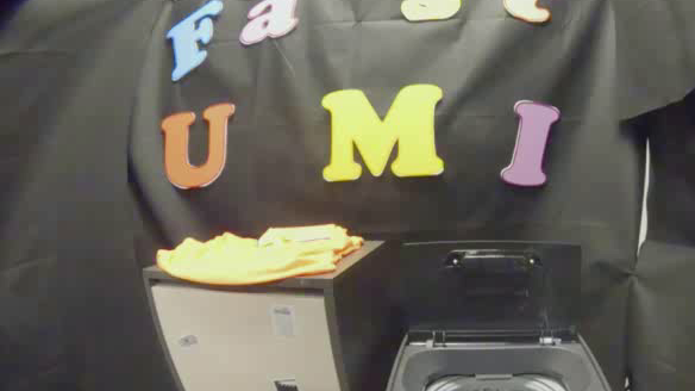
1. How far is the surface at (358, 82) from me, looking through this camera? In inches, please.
44.7
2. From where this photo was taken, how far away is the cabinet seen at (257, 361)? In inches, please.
22.6
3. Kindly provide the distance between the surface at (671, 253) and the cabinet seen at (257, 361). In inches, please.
40.8
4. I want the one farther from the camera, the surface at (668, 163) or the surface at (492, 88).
surface at (492, 88)
